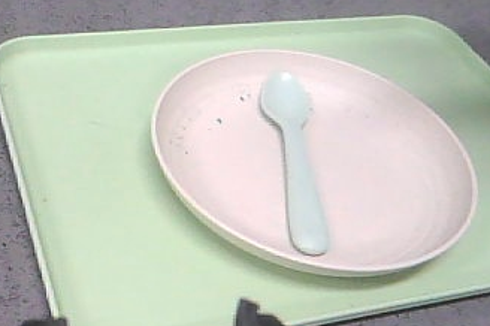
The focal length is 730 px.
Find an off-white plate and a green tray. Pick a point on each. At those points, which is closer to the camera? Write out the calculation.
Off-white plate: at (395, 177), depth: about 46.9 cm
Green tray: at (145, 284), depth: about 39.0 cm
Compare the depths: 39.0 < 46.9
Answer: green tray
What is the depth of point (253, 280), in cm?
40.1
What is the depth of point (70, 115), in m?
0.481
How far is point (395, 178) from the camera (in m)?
0.469
